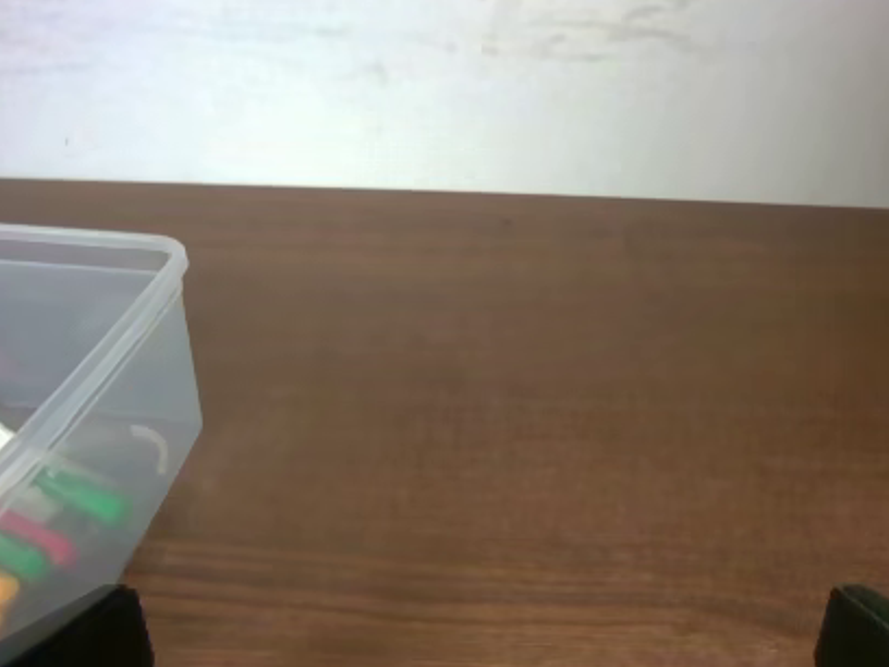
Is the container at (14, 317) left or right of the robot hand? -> Left.
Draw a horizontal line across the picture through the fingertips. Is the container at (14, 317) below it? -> No.
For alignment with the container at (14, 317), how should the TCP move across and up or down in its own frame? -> Left by 22.2 cm; down by 4.9 cm.
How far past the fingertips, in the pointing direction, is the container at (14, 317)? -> 24.1 cm.
